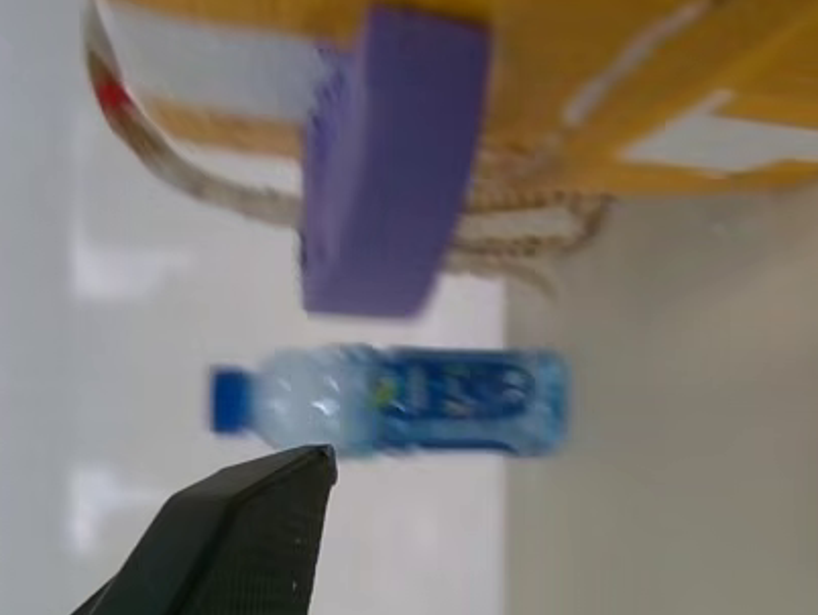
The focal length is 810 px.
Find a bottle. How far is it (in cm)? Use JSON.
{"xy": [365, 402], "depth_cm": 46.6}
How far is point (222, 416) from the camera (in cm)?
45.5
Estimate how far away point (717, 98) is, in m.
0.18
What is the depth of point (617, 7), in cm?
13.6
